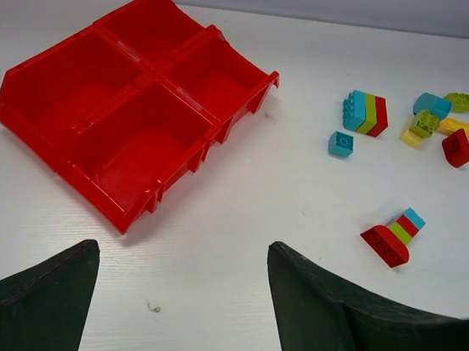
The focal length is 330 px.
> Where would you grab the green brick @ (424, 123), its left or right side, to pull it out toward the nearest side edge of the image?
right
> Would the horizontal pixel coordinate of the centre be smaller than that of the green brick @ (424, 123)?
yes
